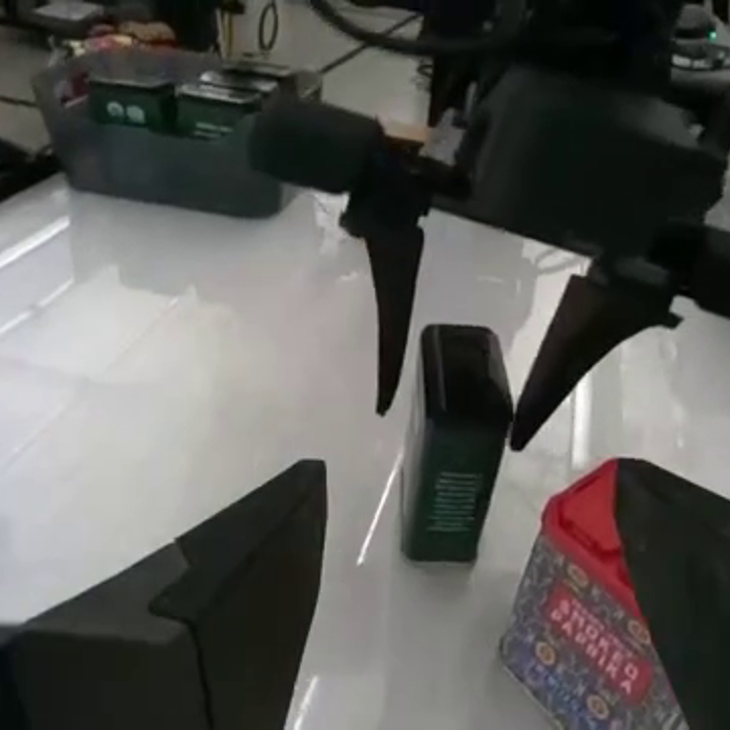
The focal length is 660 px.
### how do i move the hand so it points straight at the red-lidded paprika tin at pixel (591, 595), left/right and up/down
right 41 mm, down 70 mm

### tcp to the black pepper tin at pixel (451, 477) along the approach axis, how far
116 mm

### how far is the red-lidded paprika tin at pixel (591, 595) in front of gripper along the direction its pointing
60 mm

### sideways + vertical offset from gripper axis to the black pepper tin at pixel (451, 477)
right 3 mm, down 63 mm

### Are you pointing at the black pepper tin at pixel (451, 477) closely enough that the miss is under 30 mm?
no

